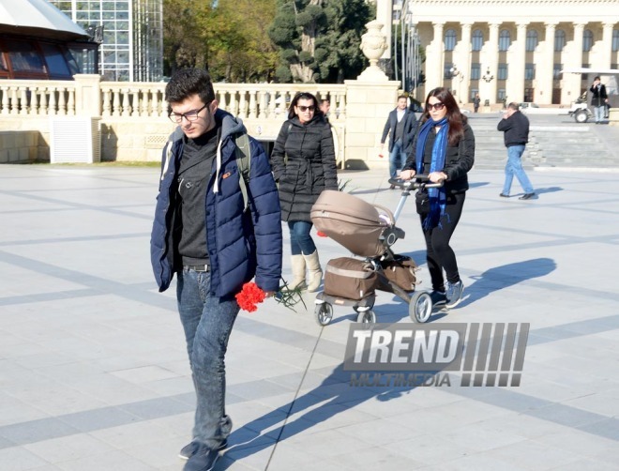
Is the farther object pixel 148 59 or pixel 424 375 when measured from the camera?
pixel 148 59

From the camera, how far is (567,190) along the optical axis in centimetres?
1998

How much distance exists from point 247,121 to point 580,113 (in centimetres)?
2734

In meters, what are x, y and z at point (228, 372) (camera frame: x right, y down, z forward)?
(-0.51, 0.86, 6.27)

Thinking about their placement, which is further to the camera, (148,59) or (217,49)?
(217,49)

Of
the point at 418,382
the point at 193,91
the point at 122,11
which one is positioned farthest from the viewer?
the point at 122,11

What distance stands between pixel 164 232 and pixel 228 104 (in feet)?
68.3

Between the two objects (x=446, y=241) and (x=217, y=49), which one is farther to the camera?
(x=217, y=49)

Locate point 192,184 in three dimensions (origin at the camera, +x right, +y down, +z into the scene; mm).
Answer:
(-530, -232, 4531)

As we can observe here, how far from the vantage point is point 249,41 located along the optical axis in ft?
213

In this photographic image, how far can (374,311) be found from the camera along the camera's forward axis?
8.23 metres

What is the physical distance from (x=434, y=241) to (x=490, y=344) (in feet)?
4.01

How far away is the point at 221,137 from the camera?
4461mm

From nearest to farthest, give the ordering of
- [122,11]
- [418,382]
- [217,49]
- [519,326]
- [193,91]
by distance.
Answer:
[193,91] < [418,382] < [519,326] < [122,11] < [217,49]

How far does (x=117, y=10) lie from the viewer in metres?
44.1

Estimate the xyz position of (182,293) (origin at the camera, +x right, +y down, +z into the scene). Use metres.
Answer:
(-0.60, 0.27, 4.72)

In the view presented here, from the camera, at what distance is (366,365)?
655cm

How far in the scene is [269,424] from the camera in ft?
17.3

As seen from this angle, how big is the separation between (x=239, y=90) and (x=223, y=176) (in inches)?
811

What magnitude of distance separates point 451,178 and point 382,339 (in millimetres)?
1390

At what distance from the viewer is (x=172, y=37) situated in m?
62.5

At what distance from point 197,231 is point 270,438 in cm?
119

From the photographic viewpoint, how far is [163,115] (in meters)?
25.2
